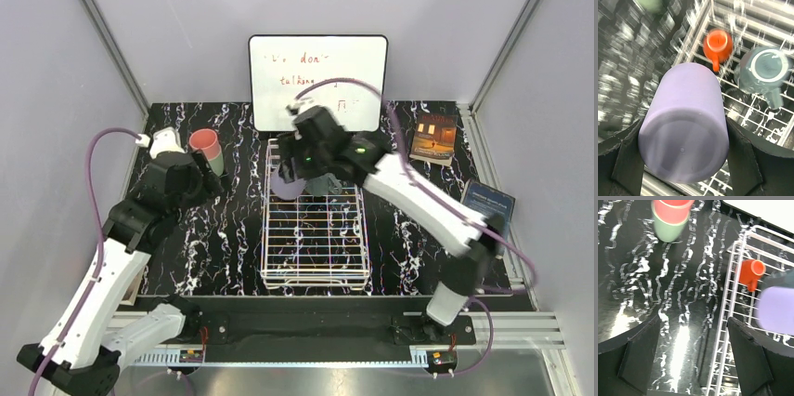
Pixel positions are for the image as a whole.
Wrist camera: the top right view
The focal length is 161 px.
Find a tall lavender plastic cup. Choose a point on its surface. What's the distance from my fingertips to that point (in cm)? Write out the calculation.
Where the fingertips would meet: pixel (686, 120), depth ≈ 14.9 cm
Tall lavender plastic cup: pixel (689, 98), depth ≈ 11.0 cm
Ahead = object depth − fingertip depth = 11.0 − 14.9 = -3.9 cm
Right of the fingertips ≈ 0.2 cm
Down from the fingertips ≈ -2.0 cm
Straight-line distance = √(ahead² + right² + down²) = √((-3.9)² + 0.2² + (-2.0)²) = 4.4 cm
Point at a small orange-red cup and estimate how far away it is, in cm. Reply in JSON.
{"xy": [718, 43], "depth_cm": 30.0}
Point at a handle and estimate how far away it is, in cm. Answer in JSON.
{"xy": [774, 99], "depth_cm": 27.0}
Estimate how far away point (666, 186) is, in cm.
43.7
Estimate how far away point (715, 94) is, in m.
0.134
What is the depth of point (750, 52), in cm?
24.9
